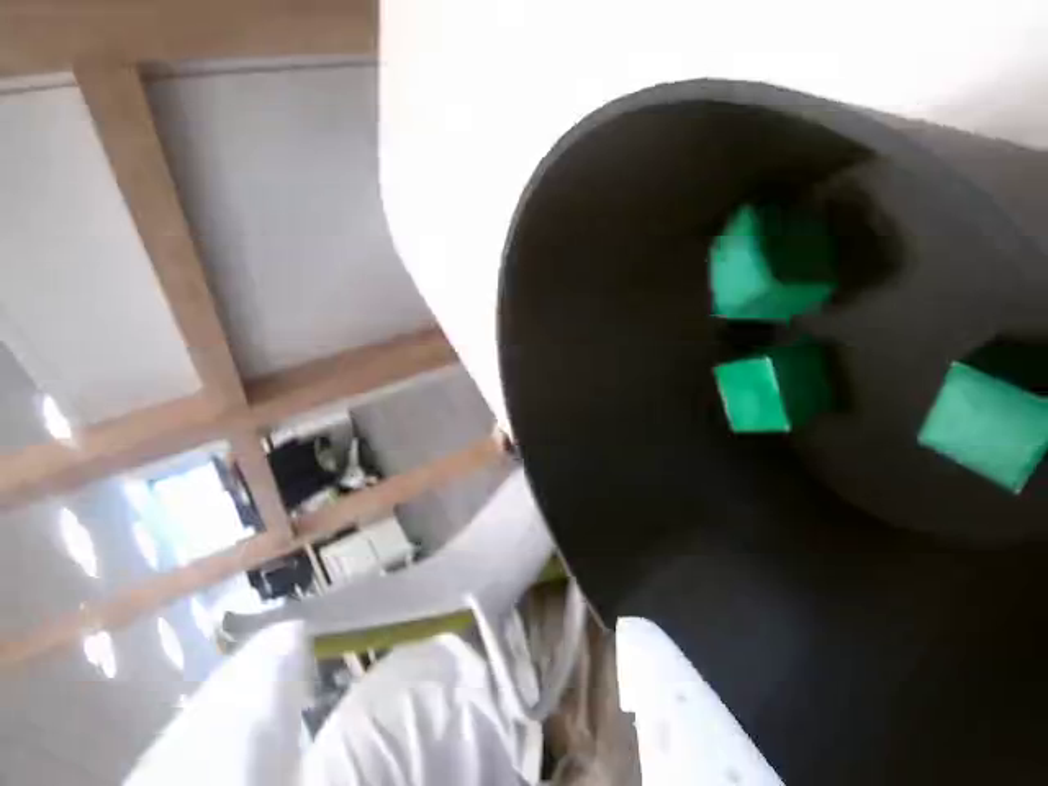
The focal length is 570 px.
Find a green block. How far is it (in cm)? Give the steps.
Position in the image: (773, 252)
Edge pixels: (772, 207), (772, 320)
Span in the image = 320 - 207 = 113 px
True span ≈ 3.1 cm
Depth = focal length × true span / span in the image = 570 × 3.1 / 113 = 15.6 cm
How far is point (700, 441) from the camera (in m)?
0.188
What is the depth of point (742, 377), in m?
0.167
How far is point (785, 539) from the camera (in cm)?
17.4
